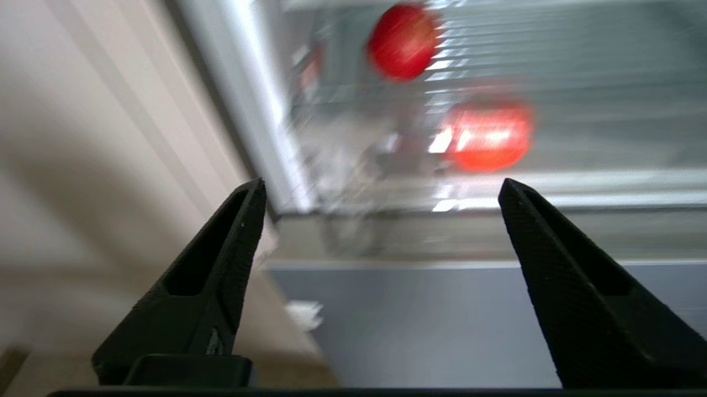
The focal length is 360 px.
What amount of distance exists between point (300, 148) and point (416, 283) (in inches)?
7.12

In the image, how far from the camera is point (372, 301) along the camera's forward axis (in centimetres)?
41.2

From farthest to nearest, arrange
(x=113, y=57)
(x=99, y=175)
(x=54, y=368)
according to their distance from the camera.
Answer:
(x=54, y=368) > (x=99, y=175) > (x=113, y=57)

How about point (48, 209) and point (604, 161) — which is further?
point (48, 209)

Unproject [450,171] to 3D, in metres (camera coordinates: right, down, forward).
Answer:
(0.094, -0.025, 0.356)

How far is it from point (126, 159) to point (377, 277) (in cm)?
29.2

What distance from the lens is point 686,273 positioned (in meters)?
0.34

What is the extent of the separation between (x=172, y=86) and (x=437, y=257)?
28.3cm

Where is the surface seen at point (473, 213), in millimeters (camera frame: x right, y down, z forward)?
(124, 17, 378)

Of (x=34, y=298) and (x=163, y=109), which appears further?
(x=34, y=298)

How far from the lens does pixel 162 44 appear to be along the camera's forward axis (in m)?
0.27

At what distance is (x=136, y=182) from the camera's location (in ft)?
1.34

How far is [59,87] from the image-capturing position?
308 mm

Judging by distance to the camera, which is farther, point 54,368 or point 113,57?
point 54,368

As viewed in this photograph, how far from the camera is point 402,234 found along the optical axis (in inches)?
14.68

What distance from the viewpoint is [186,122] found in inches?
13.05

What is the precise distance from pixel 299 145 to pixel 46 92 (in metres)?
0.22

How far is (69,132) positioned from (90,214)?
15.4 centimetres

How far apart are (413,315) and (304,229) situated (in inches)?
6.78

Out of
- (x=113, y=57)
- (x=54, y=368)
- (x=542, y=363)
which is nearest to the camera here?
(x=113, y=57)

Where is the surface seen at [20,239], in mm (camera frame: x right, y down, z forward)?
(-494, 63, 527)

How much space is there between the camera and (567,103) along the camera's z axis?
36.0cm

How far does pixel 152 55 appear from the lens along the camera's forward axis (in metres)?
0.28
